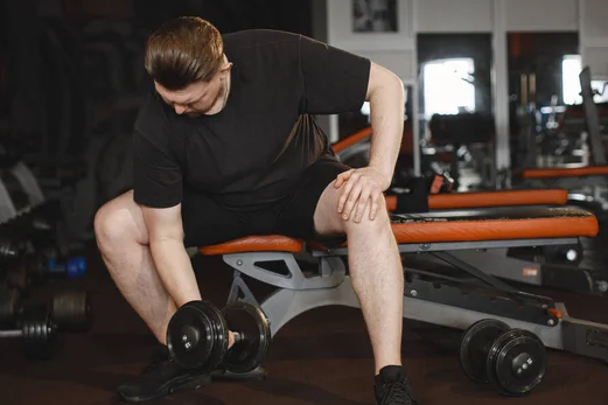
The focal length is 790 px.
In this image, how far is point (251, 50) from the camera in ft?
5.97

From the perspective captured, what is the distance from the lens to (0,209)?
11.3 feet

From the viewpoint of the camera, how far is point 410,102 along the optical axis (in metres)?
6.33

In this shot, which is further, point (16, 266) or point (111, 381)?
point (16, 266)

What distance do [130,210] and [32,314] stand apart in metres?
0.61

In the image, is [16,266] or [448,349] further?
[16,266]

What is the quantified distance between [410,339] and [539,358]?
69 centimetres

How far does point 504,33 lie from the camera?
21.2 ft

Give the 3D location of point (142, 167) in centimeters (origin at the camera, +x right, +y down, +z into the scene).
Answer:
(-36, -8, 178)

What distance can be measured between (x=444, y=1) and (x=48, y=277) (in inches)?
155

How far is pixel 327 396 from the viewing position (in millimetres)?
1822

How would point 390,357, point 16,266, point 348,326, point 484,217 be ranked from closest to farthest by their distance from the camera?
point 390,357, point 484,217, point 348,326, point 16,266

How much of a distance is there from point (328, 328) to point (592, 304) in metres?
0.97

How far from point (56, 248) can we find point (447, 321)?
9.19 feet

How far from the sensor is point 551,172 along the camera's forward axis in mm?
4473

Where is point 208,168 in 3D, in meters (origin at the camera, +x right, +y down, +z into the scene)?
(-0.22, -0.08, 1.81)

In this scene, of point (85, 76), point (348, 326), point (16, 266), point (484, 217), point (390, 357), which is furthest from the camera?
point (85, 76)

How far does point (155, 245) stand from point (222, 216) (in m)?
0.19

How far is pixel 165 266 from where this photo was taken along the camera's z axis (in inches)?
70.9

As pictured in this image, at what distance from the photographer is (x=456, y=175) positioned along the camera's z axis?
18.0 feet

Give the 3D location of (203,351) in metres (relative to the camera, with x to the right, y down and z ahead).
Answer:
(-0.19, 0.29, 1.53)

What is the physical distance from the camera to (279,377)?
202cm

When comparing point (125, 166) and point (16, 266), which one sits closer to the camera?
point (16, 266)
